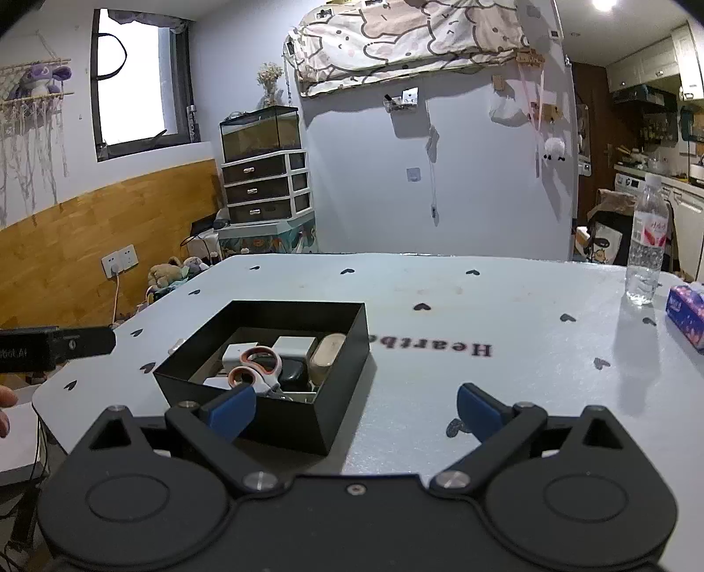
> How far back from the lens is the surface at (510, 102)?
a: 0.975 m
b: 0.518 m
a
> Please determine how far apart the surface at (359, 105) and the surface at (460, 206) are.
a: 0.595 m
b: 1.179 m
c: 2.335 m
d: 0.300 m
a
> Give the 3D distance separating the surface at (591, 374) and the surface at (510, 102).
a: 1.119 m
b: 2.067 m
c: 3.817 m
a
